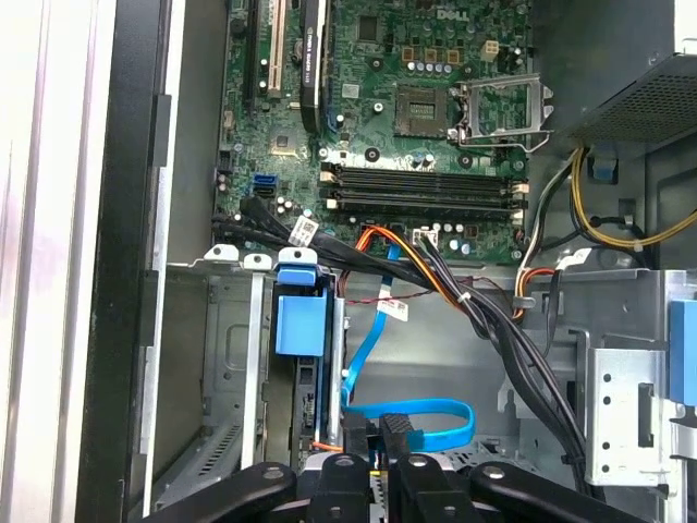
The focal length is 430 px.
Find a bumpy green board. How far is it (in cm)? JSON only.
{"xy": [383, 40], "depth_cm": 34.7}
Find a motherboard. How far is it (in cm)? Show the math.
Position in the image: (371, 111)
Opposite edges: (221, 111), (529, 133)
Apparent size = √((529 - 221)² + (133 - 111)²) = 309 px
Physical size ≈ 23.6 cm
Depth = focal length · physical size / apparent size = 430 · 23.6 / 309 = 32.8 cm
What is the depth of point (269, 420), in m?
0.196
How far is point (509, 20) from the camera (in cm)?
35.1
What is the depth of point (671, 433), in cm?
19.3
